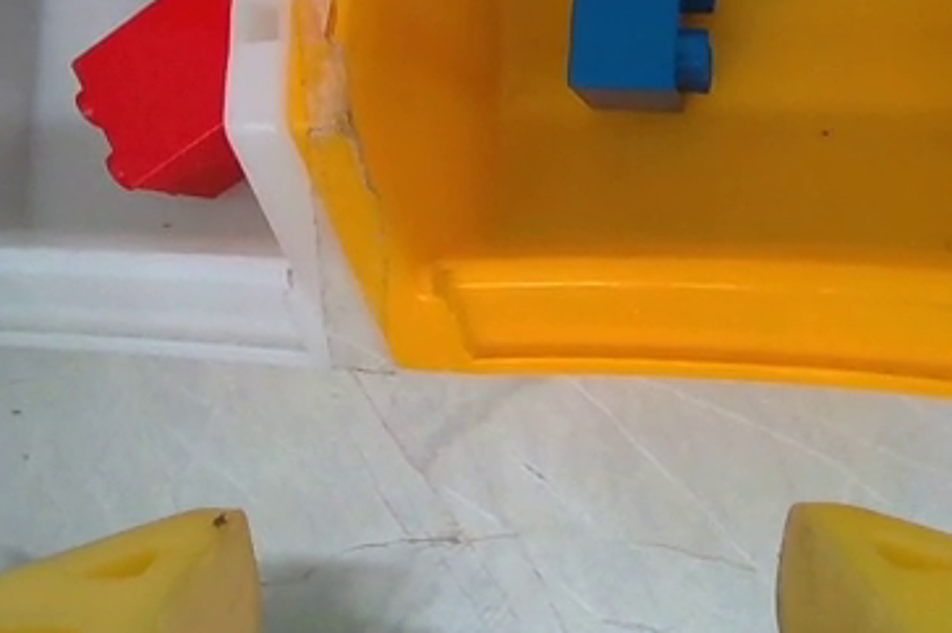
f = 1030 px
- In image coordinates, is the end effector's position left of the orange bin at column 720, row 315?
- yes
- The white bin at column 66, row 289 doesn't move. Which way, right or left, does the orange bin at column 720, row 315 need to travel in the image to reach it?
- left
